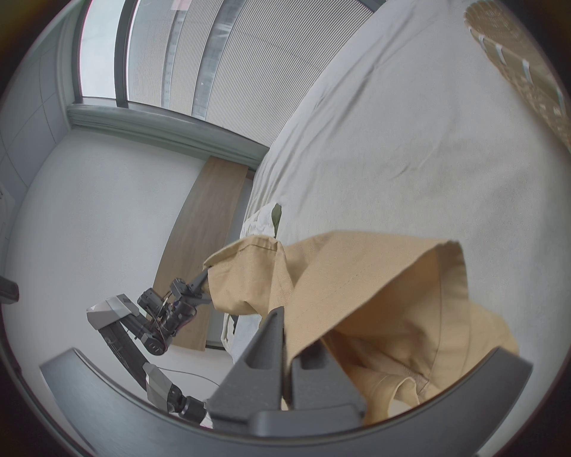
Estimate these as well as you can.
**Question:** Estimate how far from the lens point 260,124 is.
**Answer:** Around 1.117 m.

**Question:** Estimate how far from the lens point 158,315 is.
**Answer:** Around 0.269 m.

**Question:** Estimate how far from the lens point 173,238 is.
**Answer:** Around 0.901 m.

**Question:** Estimate how far from the lens point 243,120 is.
**Answer:** Around 1.090 m.

**Question:** Estimate how far from the lens point 206,170 is.
**Answer:** Around 1.204 m.

**Question:** Estimate how far from the lens point 262,262 is.
**Answer:** Around 0.180 m.

